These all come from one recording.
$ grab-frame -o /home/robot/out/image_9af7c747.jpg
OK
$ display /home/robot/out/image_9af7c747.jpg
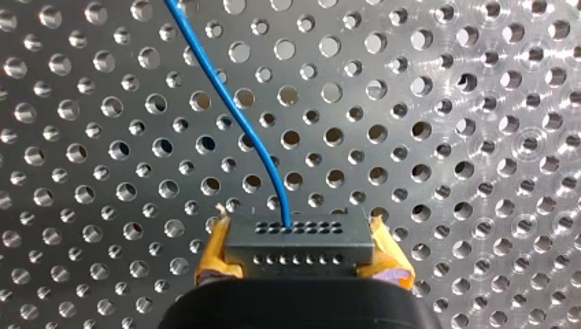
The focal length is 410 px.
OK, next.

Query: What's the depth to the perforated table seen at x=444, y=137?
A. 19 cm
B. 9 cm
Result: A. 19 cm
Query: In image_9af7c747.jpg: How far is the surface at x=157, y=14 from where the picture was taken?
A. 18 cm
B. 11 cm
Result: A. 18 cm
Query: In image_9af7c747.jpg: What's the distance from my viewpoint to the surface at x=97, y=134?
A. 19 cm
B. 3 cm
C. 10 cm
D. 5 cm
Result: A. 19 cm
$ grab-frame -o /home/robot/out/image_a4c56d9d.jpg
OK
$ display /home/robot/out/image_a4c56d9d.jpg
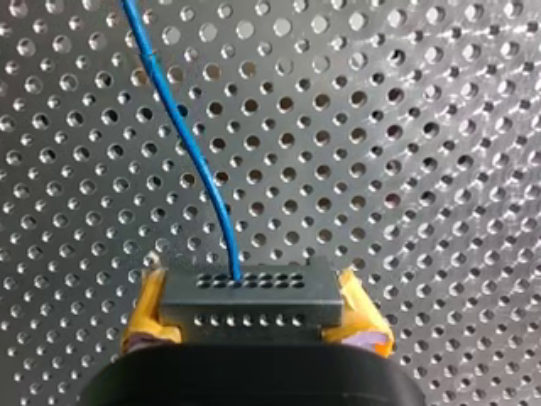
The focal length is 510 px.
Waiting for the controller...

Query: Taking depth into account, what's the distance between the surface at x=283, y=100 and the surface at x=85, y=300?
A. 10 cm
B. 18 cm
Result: B. 18 cm
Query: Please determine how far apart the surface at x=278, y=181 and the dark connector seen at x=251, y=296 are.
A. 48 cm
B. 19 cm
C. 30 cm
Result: B. 19 cm
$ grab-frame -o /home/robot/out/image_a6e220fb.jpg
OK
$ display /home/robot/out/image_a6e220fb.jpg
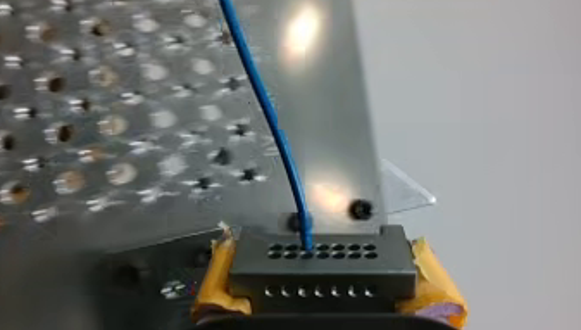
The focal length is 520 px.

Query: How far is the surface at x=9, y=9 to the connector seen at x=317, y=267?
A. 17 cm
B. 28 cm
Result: A. 17 cm
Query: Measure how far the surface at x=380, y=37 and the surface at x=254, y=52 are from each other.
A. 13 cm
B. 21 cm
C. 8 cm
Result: C. 8 cm
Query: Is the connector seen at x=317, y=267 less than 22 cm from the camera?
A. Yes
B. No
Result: A. Yes
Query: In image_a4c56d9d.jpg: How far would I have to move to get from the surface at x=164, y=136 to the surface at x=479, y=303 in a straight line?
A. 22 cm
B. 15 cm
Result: A. 22 cm
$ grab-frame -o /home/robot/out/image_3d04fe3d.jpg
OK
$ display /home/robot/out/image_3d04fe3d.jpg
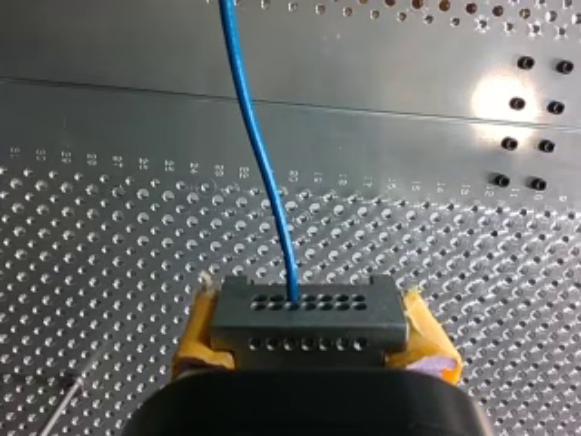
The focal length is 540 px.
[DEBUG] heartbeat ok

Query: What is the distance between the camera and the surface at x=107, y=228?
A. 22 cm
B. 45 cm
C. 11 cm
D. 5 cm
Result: B. 45 cm
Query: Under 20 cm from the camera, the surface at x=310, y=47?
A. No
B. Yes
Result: A. No
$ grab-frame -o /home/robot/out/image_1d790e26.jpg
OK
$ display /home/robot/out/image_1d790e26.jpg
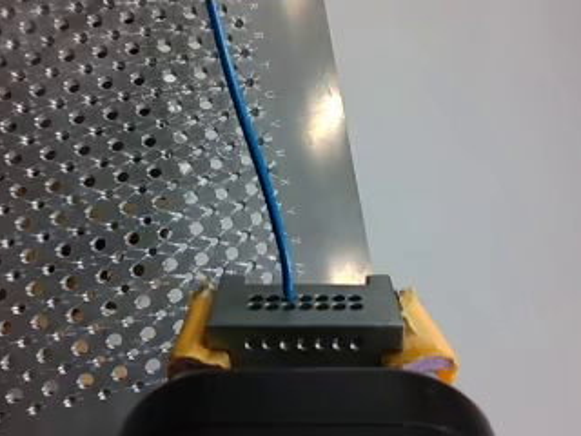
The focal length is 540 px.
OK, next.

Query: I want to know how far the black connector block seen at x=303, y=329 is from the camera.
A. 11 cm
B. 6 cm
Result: A. 11 cm
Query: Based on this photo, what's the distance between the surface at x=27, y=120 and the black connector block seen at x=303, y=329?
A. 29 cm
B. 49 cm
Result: A. 29 cm
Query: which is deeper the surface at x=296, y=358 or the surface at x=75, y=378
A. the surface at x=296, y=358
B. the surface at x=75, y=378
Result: B. the surface at x=75, y=378
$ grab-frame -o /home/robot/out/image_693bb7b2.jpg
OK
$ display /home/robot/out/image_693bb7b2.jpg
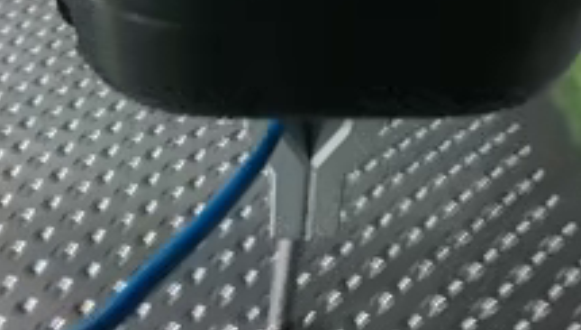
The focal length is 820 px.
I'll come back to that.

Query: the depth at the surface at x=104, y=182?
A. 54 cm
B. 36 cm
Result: B. 36 cm
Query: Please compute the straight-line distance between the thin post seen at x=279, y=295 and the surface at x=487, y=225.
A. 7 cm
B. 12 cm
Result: B. 12 cm
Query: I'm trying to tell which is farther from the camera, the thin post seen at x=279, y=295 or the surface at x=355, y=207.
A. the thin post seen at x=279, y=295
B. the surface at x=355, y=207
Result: B. the surface at x=355, y=207
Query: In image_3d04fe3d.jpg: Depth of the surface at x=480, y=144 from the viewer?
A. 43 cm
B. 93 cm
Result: A. 43 cm
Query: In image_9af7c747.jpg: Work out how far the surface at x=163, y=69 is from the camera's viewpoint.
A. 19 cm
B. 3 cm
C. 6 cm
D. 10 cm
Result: A. 19 cm
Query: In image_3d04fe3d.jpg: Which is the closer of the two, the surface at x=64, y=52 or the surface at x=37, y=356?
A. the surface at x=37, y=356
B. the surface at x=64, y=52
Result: B. the surface at x=64, y=52
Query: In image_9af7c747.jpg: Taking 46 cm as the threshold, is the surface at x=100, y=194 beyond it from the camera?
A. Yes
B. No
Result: B. No
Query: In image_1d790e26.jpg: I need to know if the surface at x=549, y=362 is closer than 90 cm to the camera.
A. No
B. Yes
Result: B. Yes
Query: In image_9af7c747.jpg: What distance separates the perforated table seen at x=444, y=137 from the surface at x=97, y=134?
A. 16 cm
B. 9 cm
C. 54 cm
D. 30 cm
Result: A. 16 cm
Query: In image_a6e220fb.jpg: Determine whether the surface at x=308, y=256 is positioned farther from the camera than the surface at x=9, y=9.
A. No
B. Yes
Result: A. No
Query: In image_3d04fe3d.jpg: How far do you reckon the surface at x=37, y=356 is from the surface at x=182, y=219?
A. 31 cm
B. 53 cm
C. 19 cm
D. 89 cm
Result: C. 19 cm
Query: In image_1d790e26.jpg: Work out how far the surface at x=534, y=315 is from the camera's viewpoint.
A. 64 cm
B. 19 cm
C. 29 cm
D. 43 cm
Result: D. 43 cm
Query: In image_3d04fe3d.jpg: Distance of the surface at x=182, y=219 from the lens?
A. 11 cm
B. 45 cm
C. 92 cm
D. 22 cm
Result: B. 45 cm
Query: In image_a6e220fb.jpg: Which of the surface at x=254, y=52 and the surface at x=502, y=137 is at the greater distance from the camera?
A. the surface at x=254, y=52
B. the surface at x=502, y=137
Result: B. the surface at x=502, y=137
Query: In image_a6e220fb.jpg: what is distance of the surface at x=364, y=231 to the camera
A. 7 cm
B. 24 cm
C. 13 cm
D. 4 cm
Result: B. 24 cm
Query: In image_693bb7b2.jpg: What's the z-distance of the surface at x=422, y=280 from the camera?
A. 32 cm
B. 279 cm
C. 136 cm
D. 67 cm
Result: A. 32 cm
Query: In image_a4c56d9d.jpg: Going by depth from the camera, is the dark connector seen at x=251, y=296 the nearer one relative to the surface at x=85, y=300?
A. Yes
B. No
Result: A. Yes
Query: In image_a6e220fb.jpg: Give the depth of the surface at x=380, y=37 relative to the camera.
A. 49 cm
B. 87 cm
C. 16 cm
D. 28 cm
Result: D. 28 cm
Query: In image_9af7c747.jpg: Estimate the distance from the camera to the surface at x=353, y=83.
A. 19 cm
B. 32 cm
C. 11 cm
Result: A. 19 cm
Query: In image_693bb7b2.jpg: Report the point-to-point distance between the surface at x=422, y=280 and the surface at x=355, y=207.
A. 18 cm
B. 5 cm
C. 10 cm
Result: B. 5 cm
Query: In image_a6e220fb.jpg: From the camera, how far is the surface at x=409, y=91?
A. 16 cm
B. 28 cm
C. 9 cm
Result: B. 28 cm
